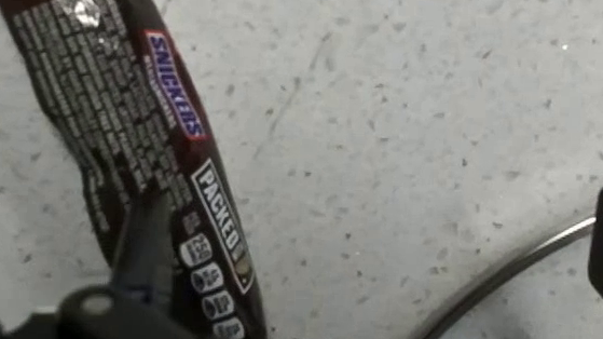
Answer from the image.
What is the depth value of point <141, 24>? 18.8 centimeters
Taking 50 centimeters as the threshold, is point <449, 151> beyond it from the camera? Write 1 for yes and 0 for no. 0
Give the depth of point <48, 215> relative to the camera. 22.2 centimeters
